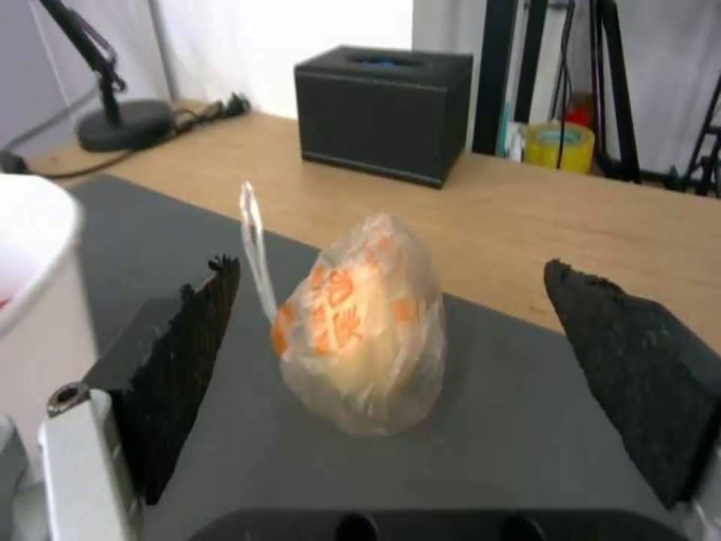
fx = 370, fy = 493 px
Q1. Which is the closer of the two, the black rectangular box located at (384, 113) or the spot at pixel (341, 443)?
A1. the spot at pixel (341, 443)

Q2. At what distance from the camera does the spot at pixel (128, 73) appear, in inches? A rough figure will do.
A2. 29 inches

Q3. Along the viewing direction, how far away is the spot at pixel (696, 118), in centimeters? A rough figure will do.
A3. 209 centimeters

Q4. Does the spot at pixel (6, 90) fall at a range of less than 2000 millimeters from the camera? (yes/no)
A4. yes

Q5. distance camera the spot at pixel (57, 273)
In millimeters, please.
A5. 177 millimeters

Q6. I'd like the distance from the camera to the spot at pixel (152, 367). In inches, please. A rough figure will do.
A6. 3 inches

